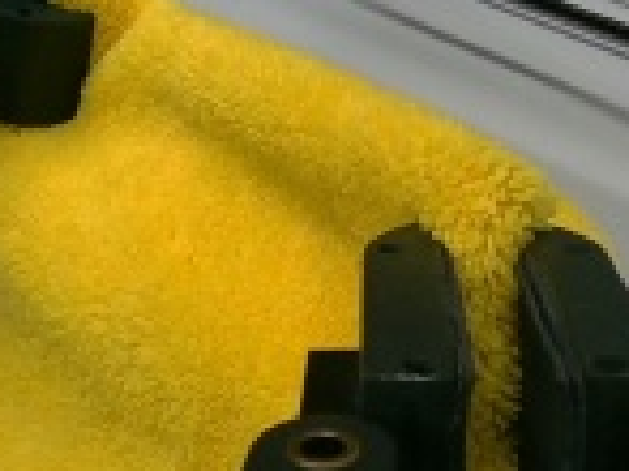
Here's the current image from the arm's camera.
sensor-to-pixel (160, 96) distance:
16.7 centimetres
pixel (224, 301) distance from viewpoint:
15.5 centimetres
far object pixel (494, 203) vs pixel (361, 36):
pixel (361, 36)
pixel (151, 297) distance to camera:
16.5 centimetres
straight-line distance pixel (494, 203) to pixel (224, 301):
7.6 centimetres
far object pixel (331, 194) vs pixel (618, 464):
pixel (331, 194)
